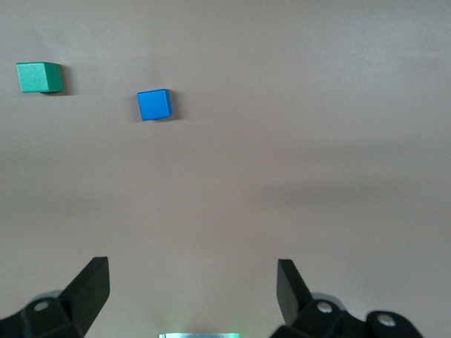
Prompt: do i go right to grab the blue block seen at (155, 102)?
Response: no

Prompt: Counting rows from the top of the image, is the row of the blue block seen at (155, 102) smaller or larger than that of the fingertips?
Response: smaller

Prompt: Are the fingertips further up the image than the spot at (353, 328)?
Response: yes

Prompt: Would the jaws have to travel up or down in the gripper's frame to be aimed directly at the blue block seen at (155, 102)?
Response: up

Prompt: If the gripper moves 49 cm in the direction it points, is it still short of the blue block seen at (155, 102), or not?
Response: no

